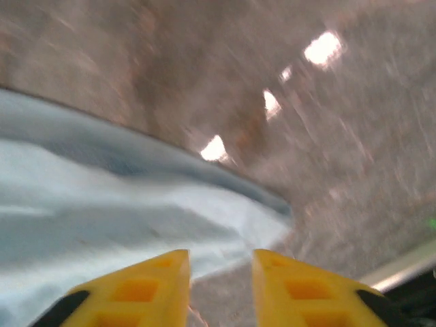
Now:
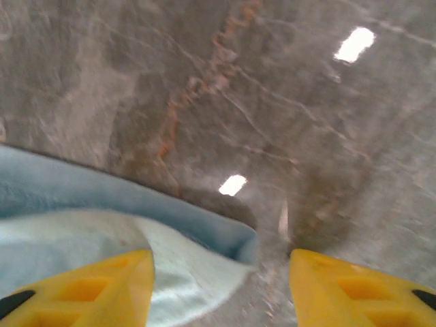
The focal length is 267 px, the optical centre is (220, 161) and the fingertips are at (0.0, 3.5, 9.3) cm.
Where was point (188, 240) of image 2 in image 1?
[251, 204]
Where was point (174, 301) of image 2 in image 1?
[218, 256]
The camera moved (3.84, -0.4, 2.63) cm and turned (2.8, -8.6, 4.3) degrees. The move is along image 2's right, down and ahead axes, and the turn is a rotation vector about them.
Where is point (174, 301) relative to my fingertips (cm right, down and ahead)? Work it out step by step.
Match in image 1: (218, 256)
Lens distortion: small
With the camera's turn undone = (218, 256) rotated by (-2.8, 8.6, -4.3) degrees = (267, 271)
Parallax in x = 267 - 174 = 93 px
Pixels from centre = 267 - 220 = 47 px
Depth = (focal length × move right - pixels from centre × move ahead) / parallax = (267 × 3.84 - 47 × 2.63) / 93 = (1025.28 - 123.61) / 93 = 901.67 / 93 = 9.7 cm
Right of the camera = (x - centre x) × depth / focal length = (174 - 220) × 9.7 / 267 = -1.7 cm
Down from the camera = (y - centre y) × depth / focal length = (301 - 161) × 9.7 / 267 = 5.1 cm
From the fingertips = (right, down, depth) - fingertips = (-1.7, 5.1, 9.7) - (0.0, 3.5, 9.3) = (-1.7, 1.6, 0.4) cm
If I closed now, would that point be between the fingertips? maybe
